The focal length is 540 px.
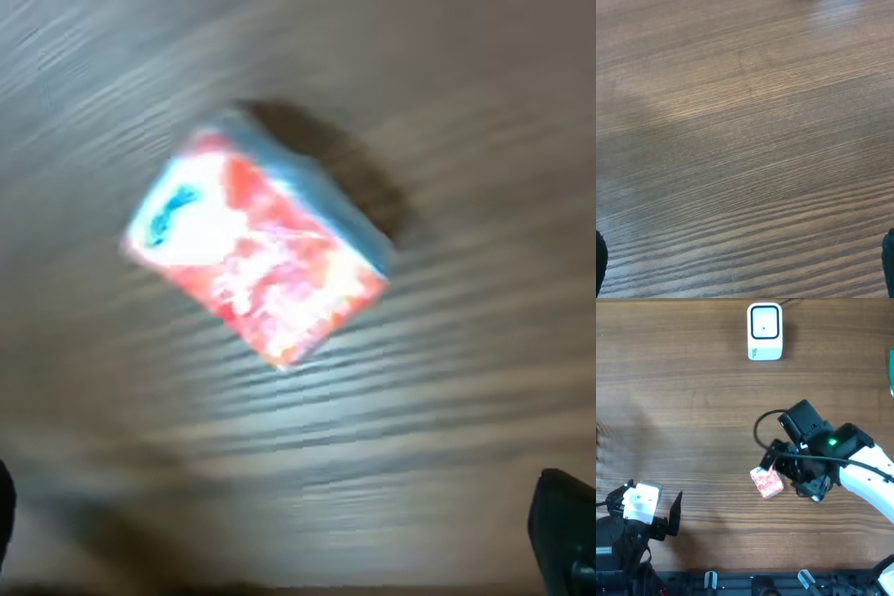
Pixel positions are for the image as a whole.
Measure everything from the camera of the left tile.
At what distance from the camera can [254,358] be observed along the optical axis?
0.717ft

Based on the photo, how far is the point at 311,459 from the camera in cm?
23.9

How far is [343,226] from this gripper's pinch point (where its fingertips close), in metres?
0.078

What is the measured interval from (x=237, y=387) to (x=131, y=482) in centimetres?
10.5

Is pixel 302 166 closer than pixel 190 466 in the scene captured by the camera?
Yes

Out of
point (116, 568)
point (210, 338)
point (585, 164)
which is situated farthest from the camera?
point (116, 568)

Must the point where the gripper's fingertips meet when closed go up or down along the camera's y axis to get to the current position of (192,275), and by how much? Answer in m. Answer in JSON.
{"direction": "up", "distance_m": 0.041}

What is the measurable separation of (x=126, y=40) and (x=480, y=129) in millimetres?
111

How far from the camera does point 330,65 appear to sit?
6.09 inches

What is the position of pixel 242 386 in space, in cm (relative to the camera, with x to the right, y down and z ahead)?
(-2.4, 3.8, 22.8)

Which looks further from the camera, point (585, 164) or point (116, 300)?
point (116, 300)

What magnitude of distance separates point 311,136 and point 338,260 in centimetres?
4.5

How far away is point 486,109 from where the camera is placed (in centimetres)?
15.1

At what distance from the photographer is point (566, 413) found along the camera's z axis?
195 millimetres

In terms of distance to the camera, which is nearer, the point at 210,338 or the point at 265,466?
the point at 210,338

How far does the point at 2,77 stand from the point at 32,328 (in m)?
0.112

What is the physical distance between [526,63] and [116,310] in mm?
172

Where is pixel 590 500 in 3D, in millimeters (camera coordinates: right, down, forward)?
(43, 30, 80)

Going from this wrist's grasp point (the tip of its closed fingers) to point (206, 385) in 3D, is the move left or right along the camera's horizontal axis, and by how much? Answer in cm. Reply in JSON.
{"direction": "left", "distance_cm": 3.5}

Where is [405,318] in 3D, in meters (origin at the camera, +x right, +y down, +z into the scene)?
(0.037, 0.007, 0.191)

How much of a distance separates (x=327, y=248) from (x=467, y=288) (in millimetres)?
60

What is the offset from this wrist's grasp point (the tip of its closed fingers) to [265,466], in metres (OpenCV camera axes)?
(-0.010, 0.044, 0.156)

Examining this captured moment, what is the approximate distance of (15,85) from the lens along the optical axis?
0.182m

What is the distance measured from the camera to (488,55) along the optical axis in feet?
0.472

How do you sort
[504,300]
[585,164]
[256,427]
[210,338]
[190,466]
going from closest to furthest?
[585,164] → [504,300] → [210,338] → [256,427] → [190,466]

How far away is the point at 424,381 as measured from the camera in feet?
0.666

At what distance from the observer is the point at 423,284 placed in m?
0.183
